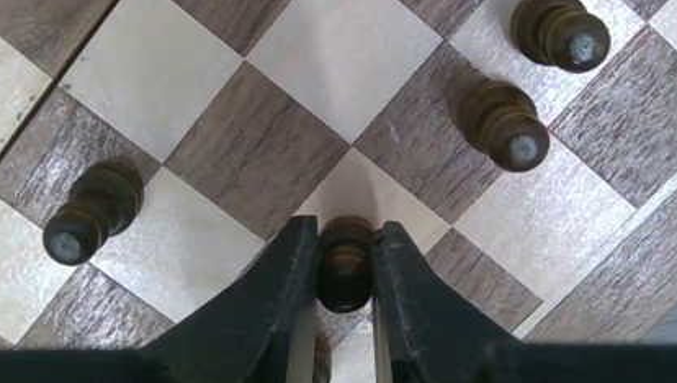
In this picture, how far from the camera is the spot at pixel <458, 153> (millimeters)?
about 156 mm
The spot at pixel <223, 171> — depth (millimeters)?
about 159 mm
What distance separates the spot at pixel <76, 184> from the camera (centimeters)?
about 15.5 cm
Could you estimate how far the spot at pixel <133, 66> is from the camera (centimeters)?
about 15.2 cm
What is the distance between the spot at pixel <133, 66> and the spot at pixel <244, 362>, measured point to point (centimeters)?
about 9.5 cm
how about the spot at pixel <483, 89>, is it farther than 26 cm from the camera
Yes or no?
no
